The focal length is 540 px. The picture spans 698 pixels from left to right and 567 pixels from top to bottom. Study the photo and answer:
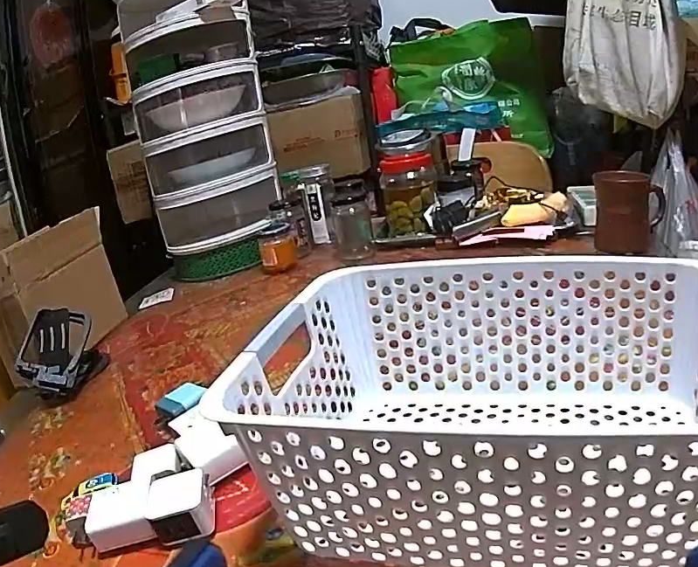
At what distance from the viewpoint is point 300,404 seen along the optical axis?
0.375 metres

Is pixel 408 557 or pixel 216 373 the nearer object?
pixel 408 557

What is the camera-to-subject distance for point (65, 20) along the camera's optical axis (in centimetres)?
143.8

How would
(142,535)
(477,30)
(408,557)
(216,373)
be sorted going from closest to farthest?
(408,557)
(142,535)
(216,373)
(477,30)

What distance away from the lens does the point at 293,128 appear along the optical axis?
4.579 feet

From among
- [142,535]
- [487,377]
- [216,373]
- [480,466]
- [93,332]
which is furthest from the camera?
[93,332]

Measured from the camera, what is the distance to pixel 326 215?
103.7cm

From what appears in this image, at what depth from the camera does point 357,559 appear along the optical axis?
305mm

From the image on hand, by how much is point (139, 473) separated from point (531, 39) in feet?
4.906

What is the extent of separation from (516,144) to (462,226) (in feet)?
2.044

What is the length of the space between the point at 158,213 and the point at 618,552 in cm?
101.7

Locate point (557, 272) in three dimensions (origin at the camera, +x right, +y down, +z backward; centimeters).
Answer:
(16.2, -1.2, -40.1)

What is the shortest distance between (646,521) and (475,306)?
9.43 inches

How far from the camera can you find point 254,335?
722mm

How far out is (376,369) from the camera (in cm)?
46.7

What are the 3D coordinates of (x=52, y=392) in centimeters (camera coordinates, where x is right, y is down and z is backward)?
(-42.1, 12.8, -66.2)

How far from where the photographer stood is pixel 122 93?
160.0 centimetres

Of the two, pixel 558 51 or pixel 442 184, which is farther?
pixel 558 51

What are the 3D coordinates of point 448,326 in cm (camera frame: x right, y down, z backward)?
(8.3, 3.6, -44.4)

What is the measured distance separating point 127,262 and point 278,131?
677 millimetres

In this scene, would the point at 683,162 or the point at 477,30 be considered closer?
the point at 683,162

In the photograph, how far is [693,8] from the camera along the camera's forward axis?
0.769 metres

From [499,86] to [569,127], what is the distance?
0.247 metres
